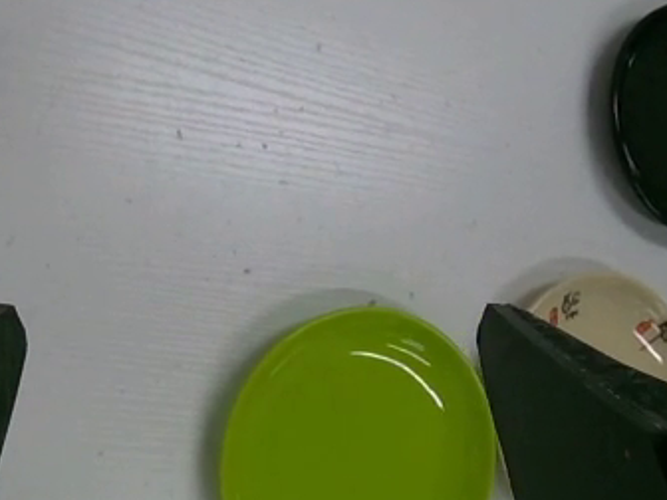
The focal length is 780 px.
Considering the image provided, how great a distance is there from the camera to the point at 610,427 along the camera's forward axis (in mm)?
98

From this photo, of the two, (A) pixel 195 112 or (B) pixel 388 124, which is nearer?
(A) pixel 195 112

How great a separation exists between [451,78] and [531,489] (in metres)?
0.335

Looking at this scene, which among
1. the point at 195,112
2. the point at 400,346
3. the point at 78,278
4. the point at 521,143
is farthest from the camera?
the point at 521,143

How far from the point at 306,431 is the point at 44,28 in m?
0.224

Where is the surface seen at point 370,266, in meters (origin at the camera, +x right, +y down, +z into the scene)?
(0.018, 0.009, 0.405)

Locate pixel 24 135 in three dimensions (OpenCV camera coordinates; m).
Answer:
(-0.136, -0.050, 0.331)

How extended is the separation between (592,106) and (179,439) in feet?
1.018

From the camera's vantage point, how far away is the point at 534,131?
1.498ft

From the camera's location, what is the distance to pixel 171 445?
1.163 ft

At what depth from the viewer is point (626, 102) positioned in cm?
47.5

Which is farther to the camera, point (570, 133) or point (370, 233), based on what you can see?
point (570, 133)

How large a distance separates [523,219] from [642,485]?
370 mm

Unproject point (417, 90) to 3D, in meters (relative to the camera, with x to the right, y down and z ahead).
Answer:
(0.045, -0.086, 0.422)

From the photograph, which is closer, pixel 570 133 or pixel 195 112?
pixel 195 112

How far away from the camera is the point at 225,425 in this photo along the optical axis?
366mm

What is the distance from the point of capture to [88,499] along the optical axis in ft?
1.105

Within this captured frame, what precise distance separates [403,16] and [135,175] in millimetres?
172

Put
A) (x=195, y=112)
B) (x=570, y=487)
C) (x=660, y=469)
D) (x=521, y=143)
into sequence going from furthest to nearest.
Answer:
1. (x=521, y=143)
2. (x=195, y=112)
3. (x=570, y=487)
4. (x=660, y=469)

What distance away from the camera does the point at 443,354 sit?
0.407 metres

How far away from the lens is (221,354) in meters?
0.367

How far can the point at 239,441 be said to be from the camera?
14.14 inches

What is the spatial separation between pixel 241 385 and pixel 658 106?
0.314 metres
